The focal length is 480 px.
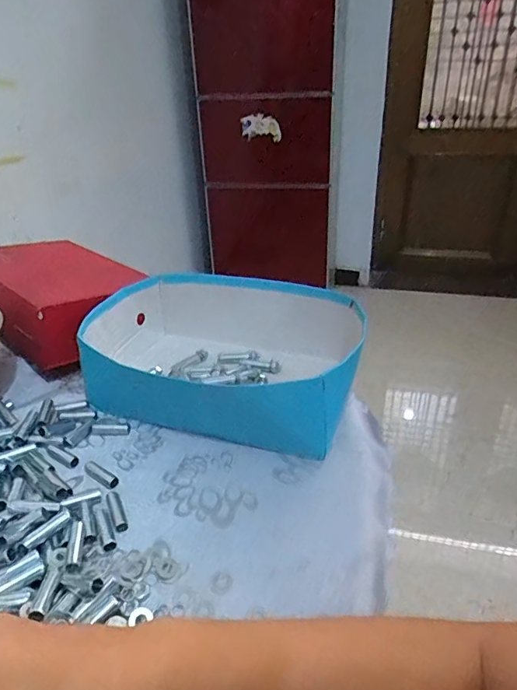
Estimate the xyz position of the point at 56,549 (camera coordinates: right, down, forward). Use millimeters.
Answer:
(-163, 165, 384)

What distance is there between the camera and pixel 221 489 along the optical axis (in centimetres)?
44.6

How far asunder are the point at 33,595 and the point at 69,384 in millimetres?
291

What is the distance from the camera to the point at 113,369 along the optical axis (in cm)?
48.1

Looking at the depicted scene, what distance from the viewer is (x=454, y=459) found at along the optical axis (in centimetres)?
159.7

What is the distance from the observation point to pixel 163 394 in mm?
482

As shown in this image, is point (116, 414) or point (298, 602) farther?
point (116, 414)

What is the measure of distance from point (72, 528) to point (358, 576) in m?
0.23

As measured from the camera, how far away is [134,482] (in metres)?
0.46

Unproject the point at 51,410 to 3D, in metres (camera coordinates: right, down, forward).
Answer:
(-0.233, 0.074, 0.538)

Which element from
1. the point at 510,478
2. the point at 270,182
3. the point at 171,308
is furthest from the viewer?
the point at 270,182

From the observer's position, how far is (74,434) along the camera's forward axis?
50.9 centimetres

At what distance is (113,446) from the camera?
1.646 ft

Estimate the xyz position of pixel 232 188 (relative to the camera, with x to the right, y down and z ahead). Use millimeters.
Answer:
(-115, -701, 2132)

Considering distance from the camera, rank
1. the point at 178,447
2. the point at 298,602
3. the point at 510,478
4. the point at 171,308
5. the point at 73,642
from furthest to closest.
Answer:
the point at 510,478
the point at 171,308
the point at 178,447
the point at 298,602
the point at 73,642

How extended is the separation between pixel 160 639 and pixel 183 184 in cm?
188.0

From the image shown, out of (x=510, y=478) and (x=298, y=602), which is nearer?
(x=298, y=602)

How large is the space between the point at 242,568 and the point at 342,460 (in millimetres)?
150

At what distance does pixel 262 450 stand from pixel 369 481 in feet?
0.36

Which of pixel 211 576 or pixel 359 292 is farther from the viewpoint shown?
pixel 359 292

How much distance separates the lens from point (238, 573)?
1.217ft

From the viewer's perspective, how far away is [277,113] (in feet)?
5.87

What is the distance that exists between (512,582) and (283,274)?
5.463 feet
